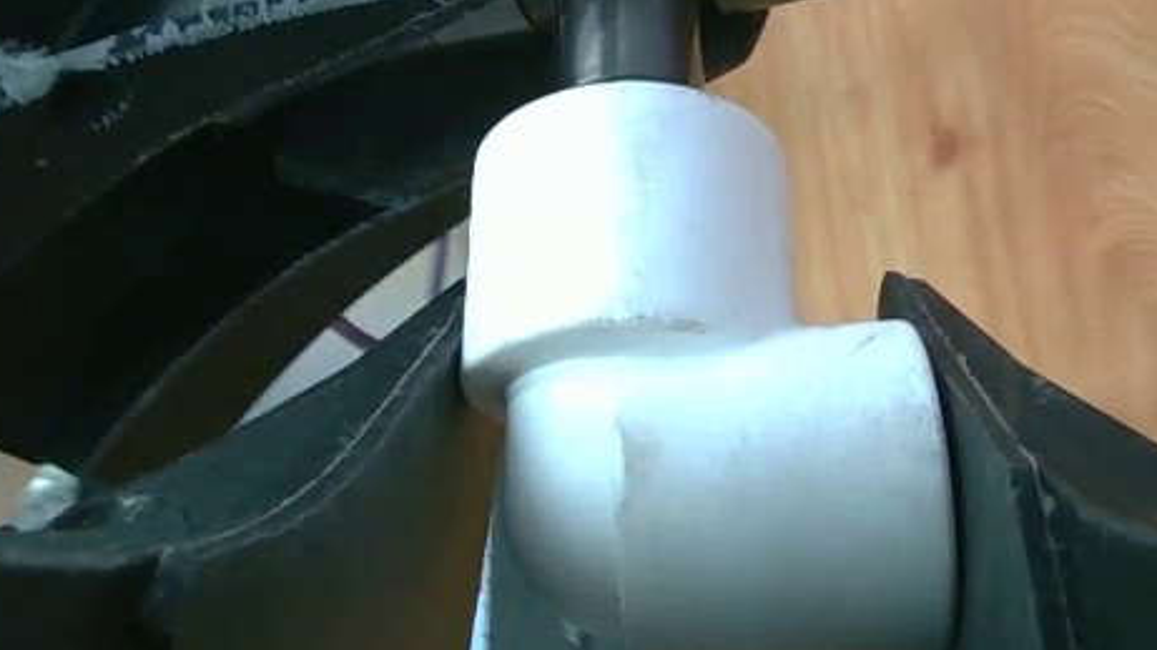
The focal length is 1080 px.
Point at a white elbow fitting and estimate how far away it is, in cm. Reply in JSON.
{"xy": [731, 520], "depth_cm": 9.7}
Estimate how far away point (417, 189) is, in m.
0.158
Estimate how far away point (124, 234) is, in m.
0.156
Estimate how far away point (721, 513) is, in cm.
9.7
